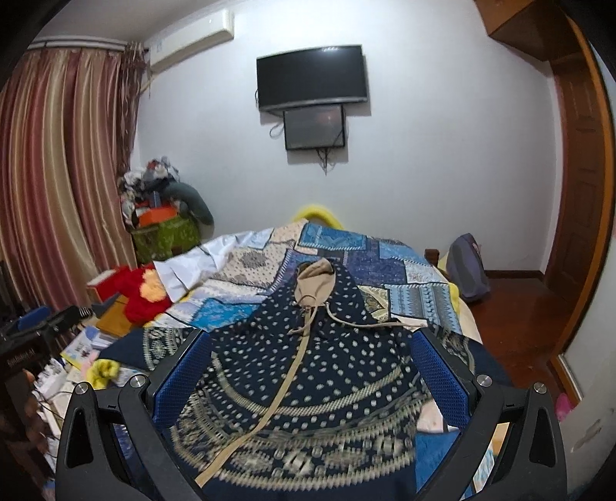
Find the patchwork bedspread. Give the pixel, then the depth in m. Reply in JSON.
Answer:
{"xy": [331, 247], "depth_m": 0.888}

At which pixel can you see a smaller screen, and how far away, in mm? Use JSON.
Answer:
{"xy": [314, 127], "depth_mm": 1370}

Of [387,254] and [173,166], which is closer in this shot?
[387,254]

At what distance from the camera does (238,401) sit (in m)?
0.343

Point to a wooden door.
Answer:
(581, 174)

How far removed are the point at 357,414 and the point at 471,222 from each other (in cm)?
170.2

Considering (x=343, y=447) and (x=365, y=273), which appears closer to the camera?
(x=343, y=447)

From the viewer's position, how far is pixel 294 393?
0.346 metres

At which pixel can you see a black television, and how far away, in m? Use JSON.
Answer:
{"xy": [311, 77], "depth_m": 1.229}

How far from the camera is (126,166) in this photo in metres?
1.568

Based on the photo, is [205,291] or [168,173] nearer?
[205,291]

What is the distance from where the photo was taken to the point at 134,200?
5.257ft

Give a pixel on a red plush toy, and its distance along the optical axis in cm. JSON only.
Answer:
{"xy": [141, 295], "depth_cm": 63.6}

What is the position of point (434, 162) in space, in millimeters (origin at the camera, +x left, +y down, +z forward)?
(-840, -662, 1360)

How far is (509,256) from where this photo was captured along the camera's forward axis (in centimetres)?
146.6

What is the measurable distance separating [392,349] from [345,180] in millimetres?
1350

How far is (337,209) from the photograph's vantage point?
164.4 centimetres

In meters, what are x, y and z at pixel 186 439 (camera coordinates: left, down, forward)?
(0.205, 0.295, 0.264)

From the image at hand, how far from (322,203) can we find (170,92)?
1.749 m

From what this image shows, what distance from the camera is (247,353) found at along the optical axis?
0.489m

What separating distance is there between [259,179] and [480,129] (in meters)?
1.688

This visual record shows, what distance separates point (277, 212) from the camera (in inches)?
68.41
